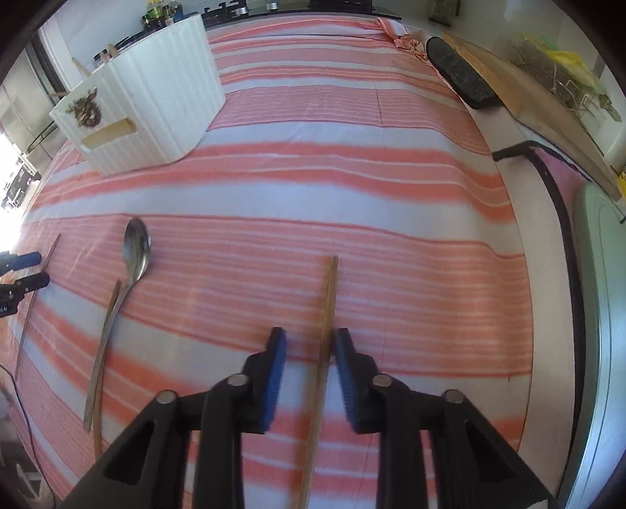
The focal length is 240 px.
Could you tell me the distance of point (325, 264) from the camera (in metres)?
0.137

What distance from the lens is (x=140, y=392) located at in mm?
113

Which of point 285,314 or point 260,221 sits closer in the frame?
point 285,314

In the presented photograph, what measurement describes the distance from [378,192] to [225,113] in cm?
18.3

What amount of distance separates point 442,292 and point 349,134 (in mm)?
141

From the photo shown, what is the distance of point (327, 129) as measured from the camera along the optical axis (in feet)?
0.585

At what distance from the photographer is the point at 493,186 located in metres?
0.146

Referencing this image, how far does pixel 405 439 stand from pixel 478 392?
0.086 meters

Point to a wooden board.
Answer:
(548, 117)

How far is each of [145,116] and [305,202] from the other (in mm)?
152

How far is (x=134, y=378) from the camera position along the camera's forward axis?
0.117 meters

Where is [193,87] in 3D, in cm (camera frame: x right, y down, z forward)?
(-10.5, -16.6, 15.1)

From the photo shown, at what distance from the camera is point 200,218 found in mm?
156

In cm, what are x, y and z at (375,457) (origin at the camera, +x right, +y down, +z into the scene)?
(3.5, 9.9, 9.6)

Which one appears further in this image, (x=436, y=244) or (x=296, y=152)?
(x=296, y=152)

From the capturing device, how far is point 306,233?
5.69 inches

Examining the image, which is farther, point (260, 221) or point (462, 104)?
point (462, 104)

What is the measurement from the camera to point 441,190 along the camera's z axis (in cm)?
14.4
